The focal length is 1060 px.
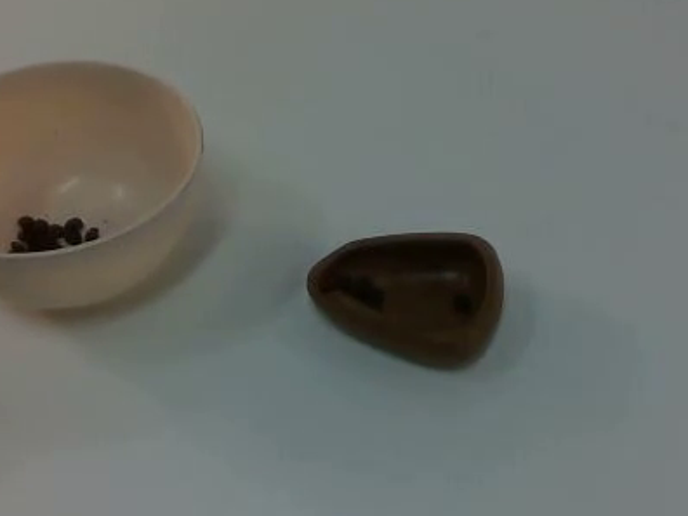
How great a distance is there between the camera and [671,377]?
0.488 m

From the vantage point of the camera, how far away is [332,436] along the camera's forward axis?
470 mm

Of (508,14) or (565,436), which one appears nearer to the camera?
(565,436)

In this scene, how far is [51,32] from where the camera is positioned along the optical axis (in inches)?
28.12

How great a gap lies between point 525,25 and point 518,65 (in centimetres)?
4.5

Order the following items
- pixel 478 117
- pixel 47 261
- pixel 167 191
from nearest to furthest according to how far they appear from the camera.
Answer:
pixel 47 261
pixel 167 191
pixel 478 117

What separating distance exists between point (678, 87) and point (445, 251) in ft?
0.705

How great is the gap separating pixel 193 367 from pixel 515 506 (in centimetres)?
16.5

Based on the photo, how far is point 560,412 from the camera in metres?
0.475

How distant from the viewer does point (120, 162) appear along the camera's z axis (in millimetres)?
581

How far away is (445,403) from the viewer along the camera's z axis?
0.481 m

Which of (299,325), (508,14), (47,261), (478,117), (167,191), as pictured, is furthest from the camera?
(508,14)

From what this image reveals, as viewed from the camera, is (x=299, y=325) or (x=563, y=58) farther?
(x=563, y=58)

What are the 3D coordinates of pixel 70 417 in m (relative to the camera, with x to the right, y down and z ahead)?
(-0.126, 0.074, 0.483)

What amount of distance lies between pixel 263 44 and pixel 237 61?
0.077ft

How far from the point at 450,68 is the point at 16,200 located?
0.900 ft

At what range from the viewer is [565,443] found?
46.3cm

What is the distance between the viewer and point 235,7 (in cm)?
72.9

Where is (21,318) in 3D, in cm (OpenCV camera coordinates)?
(-16.1, 3.1, 52.9)

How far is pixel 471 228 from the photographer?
1.854ft

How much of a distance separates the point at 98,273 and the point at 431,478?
0.176 m

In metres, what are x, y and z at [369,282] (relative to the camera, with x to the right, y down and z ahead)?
(0.012, 0.012, 0.524)
